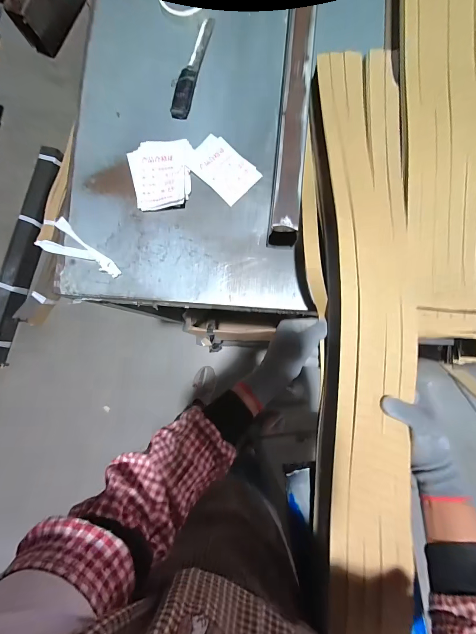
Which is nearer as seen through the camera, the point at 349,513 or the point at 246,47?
the point at 349,513

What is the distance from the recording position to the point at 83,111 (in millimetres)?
531

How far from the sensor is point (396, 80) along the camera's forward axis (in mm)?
442

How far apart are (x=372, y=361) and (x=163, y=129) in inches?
20.31

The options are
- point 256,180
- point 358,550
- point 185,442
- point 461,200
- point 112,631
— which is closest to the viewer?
point 112,631

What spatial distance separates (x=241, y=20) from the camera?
0.536 m

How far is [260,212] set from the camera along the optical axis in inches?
19.59

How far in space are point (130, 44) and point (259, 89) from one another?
246 mm

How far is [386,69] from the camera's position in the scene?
1.464 ft

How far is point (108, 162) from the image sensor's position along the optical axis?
1.729 ft

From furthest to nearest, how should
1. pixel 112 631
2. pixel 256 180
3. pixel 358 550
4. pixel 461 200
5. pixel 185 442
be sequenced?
pixel 256 180
pixel 461 200
pixel 358 550
pixel 185 442
pixel 112 631

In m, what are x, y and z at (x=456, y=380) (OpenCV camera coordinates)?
(0.907, 0.263, 1.206)

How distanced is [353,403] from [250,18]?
684 millimetres

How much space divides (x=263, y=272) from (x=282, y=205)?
113 millimetres

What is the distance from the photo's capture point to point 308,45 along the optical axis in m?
0.438

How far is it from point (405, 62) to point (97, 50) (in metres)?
0.525

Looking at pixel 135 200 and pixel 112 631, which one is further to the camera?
pixel 135 200

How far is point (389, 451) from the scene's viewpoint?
0.366 metres

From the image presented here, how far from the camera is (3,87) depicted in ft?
4.989

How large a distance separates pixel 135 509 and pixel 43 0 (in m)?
0.767

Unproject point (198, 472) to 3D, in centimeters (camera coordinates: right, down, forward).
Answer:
(-4.3, 16.9, 31.8)

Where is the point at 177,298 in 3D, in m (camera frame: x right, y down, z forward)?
(-0.101, -0.030, 0.493)
